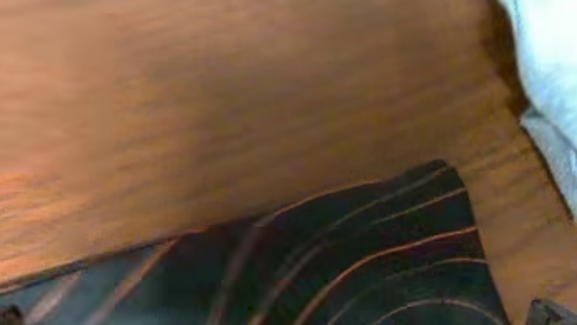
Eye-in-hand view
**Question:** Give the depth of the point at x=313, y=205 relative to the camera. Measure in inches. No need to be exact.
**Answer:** 7

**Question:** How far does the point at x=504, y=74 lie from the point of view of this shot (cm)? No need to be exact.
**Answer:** 18

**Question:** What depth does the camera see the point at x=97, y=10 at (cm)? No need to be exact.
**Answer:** 19

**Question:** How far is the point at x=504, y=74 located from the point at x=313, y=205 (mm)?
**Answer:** 79

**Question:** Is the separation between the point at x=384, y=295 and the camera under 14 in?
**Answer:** Yes.

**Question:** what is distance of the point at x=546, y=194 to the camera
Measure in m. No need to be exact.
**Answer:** 0.17

